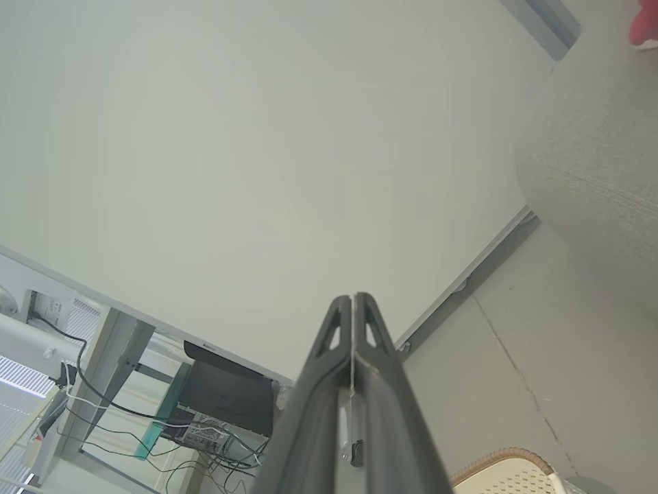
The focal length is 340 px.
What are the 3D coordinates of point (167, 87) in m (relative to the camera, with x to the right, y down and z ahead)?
(-0.277, -0.274, 0.586)

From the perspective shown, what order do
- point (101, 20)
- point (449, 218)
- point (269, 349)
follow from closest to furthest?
point (101, 20), point (449, 218), point (269, 349)

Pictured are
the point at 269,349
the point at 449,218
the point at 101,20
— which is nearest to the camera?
the point at 101,20

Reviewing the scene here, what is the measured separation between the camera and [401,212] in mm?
696

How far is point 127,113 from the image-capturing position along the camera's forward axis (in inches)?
23.65

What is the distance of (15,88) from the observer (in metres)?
0.58

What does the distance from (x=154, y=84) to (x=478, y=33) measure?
0.56 meters

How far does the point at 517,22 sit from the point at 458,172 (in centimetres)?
27.0

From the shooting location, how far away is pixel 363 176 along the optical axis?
0.66m

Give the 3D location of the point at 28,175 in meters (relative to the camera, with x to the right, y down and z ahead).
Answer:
(-0.560, -0.132, 0.637)

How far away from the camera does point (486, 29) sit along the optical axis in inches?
21.73

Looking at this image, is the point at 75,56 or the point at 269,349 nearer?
the point at 75,56

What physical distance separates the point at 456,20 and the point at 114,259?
79.5 centimetres

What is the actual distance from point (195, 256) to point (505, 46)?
2.359 feet

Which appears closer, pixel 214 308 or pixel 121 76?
pixel 121 76

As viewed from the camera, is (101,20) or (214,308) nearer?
(101,20)

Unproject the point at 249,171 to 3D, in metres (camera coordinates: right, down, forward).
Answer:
(-0.152, -0.145, 0.654)

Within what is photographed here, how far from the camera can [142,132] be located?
616 millimetres

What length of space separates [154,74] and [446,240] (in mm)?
637

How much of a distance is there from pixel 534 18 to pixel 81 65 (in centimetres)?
76.9

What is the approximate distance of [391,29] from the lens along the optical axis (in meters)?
0.55

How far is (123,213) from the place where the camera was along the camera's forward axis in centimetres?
67.8

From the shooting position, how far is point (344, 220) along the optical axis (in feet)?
2.31
